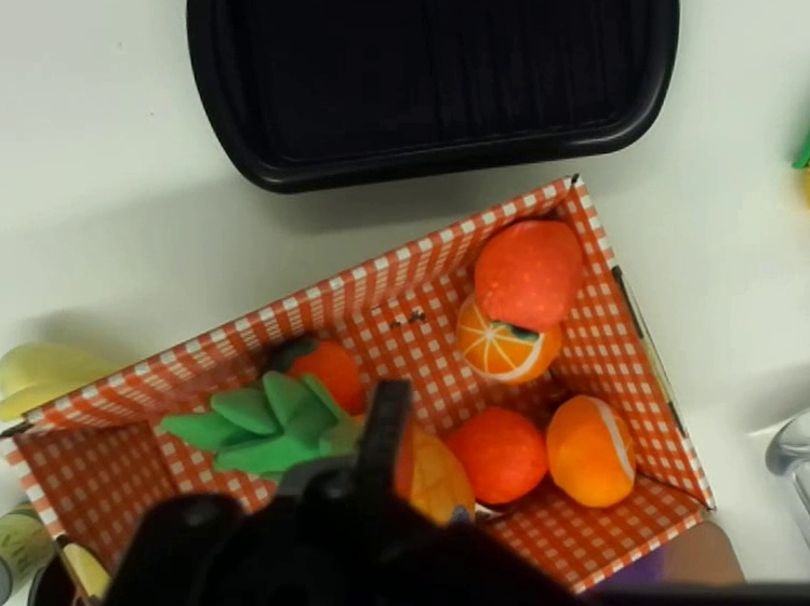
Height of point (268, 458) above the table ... 0.148 m
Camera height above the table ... 0.456 m
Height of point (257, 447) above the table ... 0.149 m
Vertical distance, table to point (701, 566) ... 0.025 m
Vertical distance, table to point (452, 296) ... 0.019 m
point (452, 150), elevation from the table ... 0.026 m
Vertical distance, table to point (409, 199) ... 0.000 m
